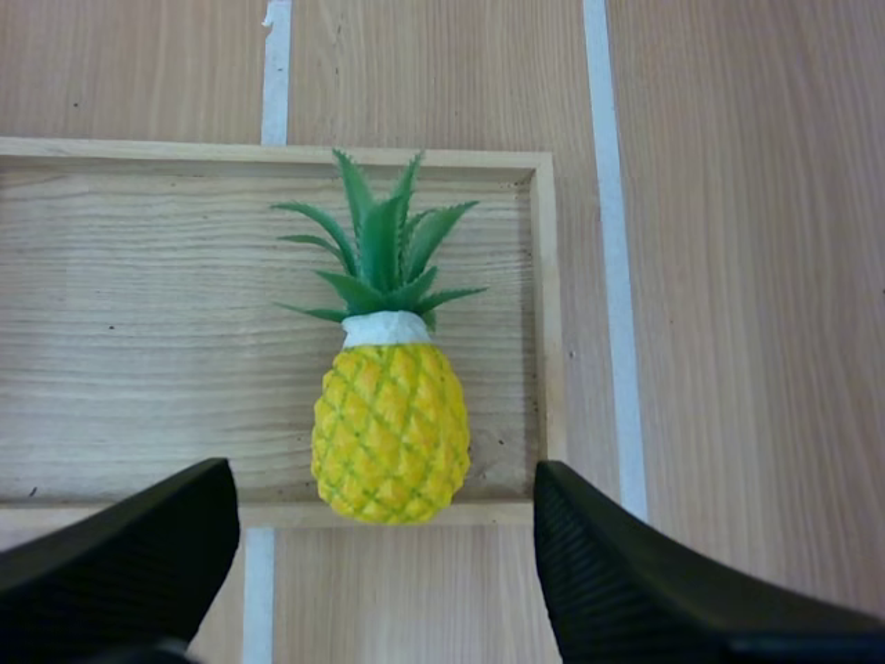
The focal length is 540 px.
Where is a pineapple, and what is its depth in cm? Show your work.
Location: (392, 432)
Edge pixels: (376, 201), (394, 523)
Span in pixels = sqrt((394 - 376)**2 + (523 - 201)**2) = 323 px
Actual span ~ 10.8 cm
Distance = focal length * actual span / span in pixels = 540 * 10.8 / 323 = 18.1 cm
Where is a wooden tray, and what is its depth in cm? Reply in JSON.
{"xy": [152, 360], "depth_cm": 23.0}
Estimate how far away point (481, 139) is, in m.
0.263
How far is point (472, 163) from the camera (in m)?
0.237
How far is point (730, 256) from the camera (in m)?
0.261
